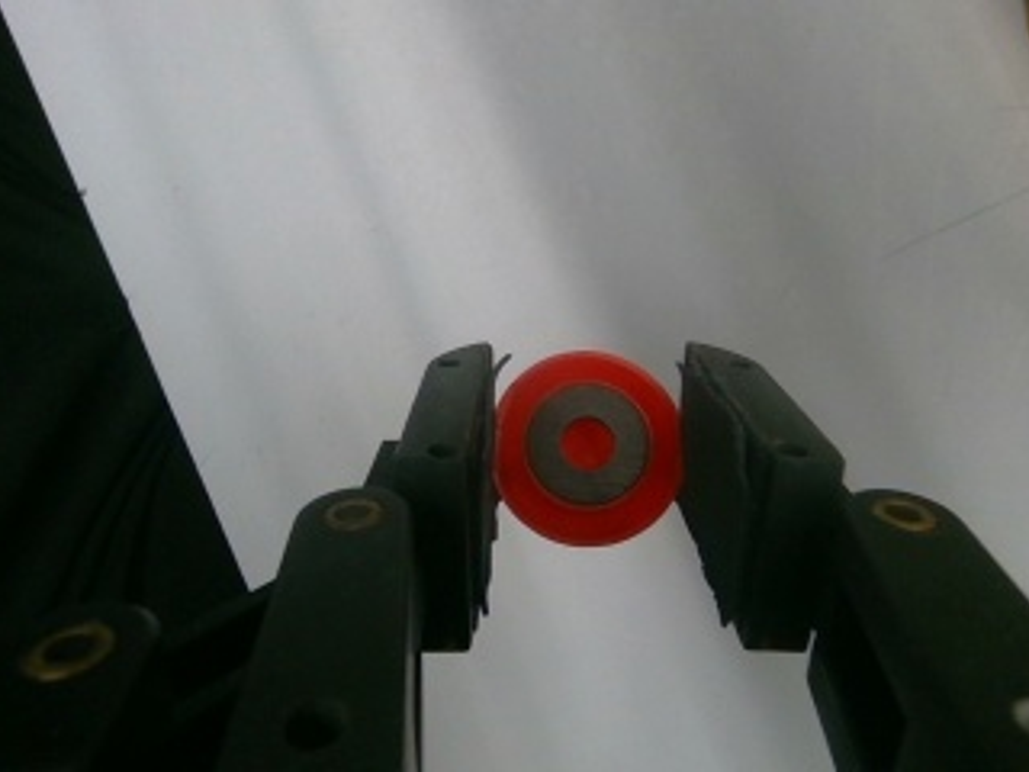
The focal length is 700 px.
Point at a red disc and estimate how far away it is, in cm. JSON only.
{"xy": [573, 377], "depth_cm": 8.7}
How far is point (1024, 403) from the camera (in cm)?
19.8
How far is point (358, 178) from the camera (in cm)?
21.1
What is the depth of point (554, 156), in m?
0.208
